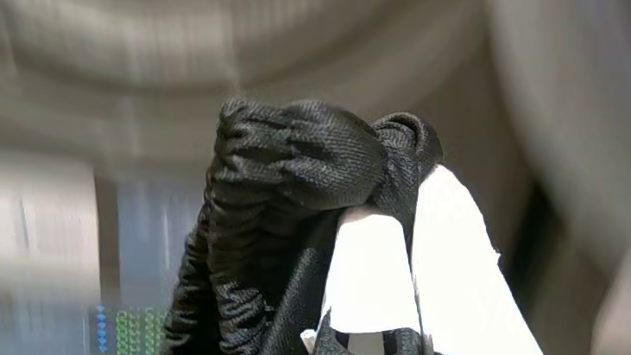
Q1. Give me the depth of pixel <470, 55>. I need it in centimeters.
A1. Roughly 39.2 centimeters.

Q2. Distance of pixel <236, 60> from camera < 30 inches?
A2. Yes

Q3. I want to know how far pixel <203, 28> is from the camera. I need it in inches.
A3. Roughly 16.1 inches from the viewpoint.

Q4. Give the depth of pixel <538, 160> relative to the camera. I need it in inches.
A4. Its depth is about 16.6 inches.

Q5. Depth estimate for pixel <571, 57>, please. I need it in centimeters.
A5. About 38.7 centimeters.

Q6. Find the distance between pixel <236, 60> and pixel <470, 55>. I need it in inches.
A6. About 6.5 inches, straight-line.

